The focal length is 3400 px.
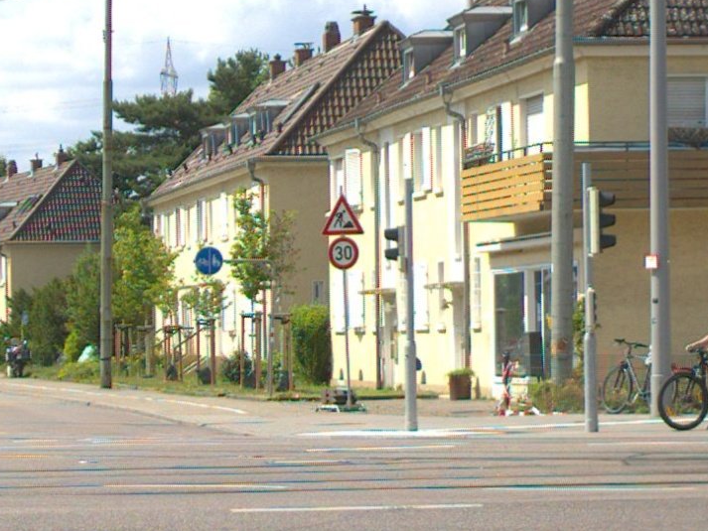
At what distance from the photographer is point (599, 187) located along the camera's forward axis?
2136 inches

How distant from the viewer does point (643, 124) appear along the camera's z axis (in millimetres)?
59451

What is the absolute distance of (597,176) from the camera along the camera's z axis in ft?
178

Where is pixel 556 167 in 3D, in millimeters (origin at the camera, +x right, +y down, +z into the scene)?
(3531, -1694, 59449)

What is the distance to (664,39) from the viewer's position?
59182 millimetres

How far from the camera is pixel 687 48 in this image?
59.5 metres

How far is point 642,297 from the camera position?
5940 centimetres

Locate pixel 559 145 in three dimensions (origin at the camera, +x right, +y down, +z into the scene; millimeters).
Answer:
(3896, -2252, 64746)

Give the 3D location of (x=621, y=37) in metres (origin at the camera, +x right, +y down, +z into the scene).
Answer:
(4.61, -3.91, 59.02)

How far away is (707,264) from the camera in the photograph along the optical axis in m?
59.6

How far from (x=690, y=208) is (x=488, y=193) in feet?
70.0

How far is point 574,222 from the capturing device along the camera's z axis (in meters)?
62.9

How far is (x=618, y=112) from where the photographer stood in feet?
195
